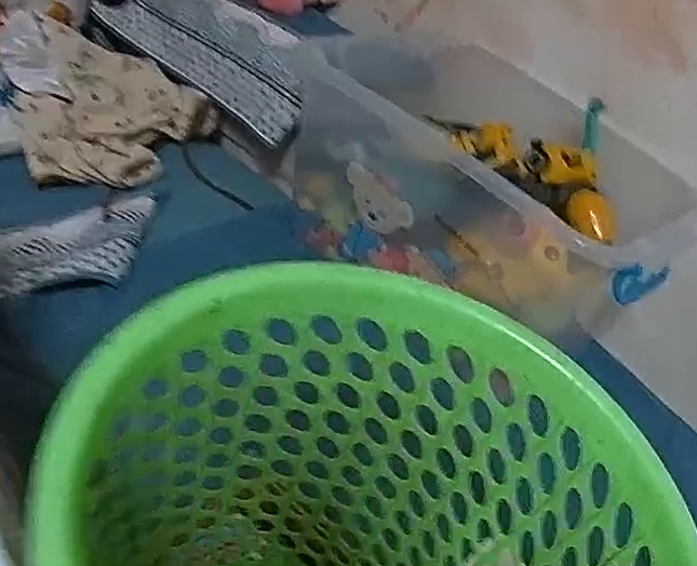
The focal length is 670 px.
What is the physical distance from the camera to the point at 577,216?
0.72 m

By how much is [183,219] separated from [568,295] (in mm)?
478

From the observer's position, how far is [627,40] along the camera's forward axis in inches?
29.62

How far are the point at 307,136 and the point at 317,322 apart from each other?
1.714 ft

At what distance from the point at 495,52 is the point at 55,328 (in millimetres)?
676

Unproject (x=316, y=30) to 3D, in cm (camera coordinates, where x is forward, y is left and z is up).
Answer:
(99.8, 4.6, 40.2)

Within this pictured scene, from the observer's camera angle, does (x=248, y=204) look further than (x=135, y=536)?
Yes

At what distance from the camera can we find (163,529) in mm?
322

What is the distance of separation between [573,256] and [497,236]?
0.08m

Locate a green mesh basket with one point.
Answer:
(305, 273)

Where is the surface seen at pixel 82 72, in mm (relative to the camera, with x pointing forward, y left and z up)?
(927, 390, 339)

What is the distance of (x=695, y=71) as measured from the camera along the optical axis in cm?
70.1

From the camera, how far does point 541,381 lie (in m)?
0.31

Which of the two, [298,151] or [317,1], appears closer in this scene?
[298,151]

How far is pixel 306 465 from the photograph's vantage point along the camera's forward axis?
36.5 centimetres

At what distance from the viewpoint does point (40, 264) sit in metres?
0.70

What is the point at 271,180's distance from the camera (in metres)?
0.96

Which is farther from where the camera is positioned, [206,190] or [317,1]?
[317,1]
